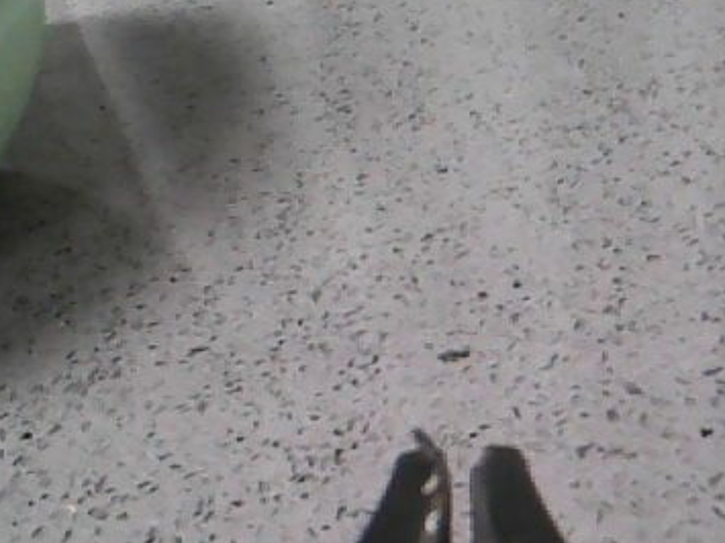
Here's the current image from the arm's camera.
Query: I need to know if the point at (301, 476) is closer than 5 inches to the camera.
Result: no
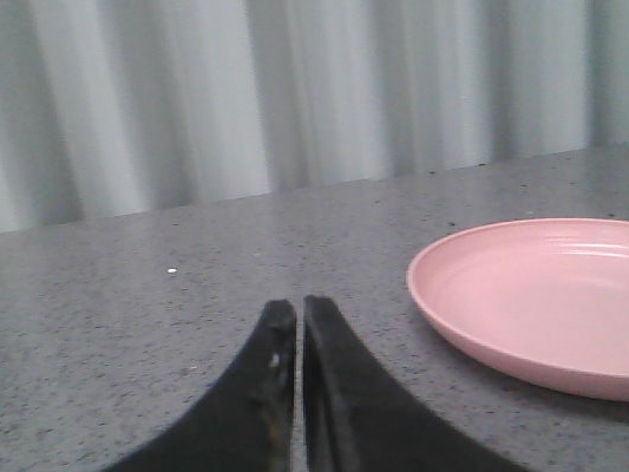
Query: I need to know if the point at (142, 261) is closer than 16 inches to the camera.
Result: no
